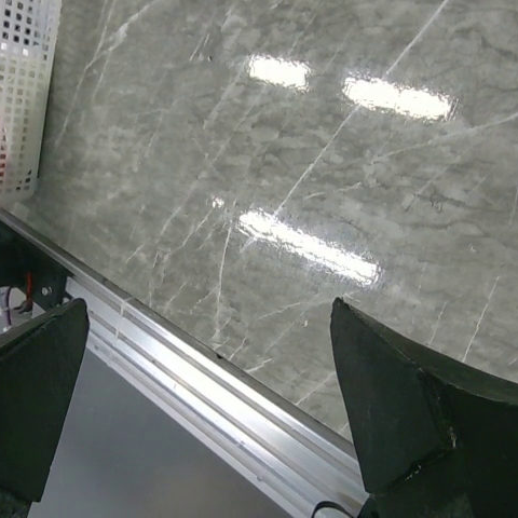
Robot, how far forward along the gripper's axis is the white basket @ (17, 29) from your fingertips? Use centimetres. Close to 37.6 cm.
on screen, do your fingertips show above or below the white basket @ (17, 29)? The fingertips appear below the white basket @ (17, 29) in the camera image.
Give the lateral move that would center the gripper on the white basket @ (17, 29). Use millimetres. Best guess: 209 mm to the left.
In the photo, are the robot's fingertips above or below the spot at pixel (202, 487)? In the photo, the robot's fingertips are above the spot at pixel (202, 487).
